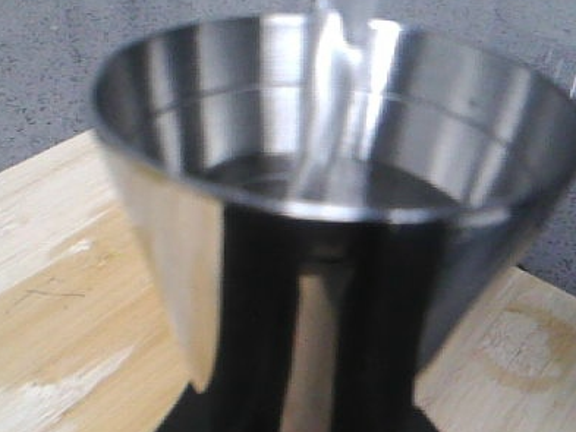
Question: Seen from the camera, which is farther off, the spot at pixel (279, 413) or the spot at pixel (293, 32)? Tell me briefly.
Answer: It's the spot at pixel (293, 32).

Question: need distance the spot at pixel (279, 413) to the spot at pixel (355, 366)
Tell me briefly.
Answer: I get 10mm.

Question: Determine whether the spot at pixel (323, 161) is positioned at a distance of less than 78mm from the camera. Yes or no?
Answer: no

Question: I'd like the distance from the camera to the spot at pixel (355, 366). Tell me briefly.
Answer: About 67mm from the camera.

